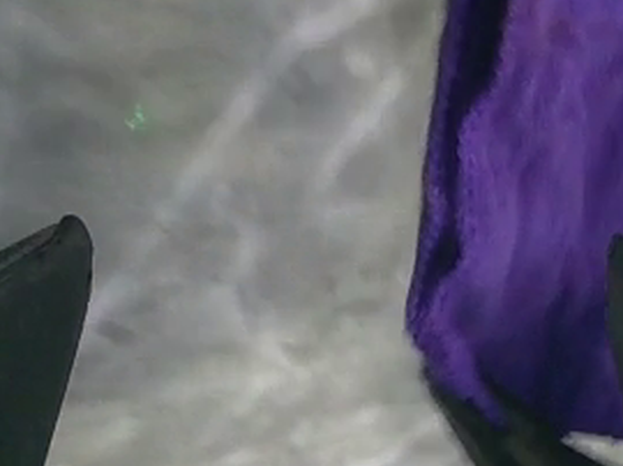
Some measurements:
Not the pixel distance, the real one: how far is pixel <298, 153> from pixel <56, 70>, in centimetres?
5.8 cm
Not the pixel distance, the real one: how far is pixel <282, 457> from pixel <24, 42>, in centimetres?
14.2 cm
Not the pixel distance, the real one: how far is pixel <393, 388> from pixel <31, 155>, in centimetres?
13.4 cm
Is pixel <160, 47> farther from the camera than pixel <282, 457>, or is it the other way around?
pixel <282, 457>
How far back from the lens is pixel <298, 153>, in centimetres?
20.1 cm
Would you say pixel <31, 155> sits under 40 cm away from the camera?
yes
